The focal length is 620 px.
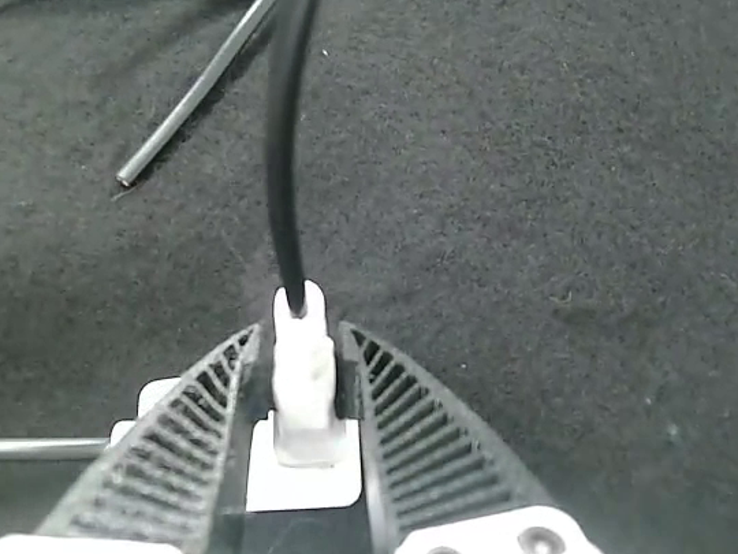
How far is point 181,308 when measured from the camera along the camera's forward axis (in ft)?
0.52

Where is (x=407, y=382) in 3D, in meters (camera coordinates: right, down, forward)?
(0.007, 0.019, 0.113)

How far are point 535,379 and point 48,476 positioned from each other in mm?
117

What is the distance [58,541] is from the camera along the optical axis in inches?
3.05

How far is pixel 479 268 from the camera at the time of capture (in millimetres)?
161

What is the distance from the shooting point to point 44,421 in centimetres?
14.7

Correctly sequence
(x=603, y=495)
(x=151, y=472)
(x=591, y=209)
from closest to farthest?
(x=151, y=472), (x=603, y=495), (x=591, y=209)

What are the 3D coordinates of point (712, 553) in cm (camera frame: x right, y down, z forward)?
(7.5, 6.1, 14.0)

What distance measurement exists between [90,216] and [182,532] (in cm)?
11.0

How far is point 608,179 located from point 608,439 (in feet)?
0.22

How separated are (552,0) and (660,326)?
0.10 metres

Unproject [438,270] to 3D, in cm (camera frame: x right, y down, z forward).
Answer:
(1.8, -0.2, 16.1)

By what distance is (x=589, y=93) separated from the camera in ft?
0.58

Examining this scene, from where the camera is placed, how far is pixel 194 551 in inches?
3.07

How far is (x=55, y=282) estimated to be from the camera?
0.521 ft

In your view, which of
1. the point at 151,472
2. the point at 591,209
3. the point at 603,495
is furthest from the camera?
the point at 591,209

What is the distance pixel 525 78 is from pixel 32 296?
147 mm

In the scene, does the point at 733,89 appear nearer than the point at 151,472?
No

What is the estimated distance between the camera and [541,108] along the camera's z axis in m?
0.18

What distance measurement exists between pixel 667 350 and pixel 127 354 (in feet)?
0.43

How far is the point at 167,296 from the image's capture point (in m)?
0.16

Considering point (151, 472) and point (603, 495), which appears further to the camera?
point (603, 495)
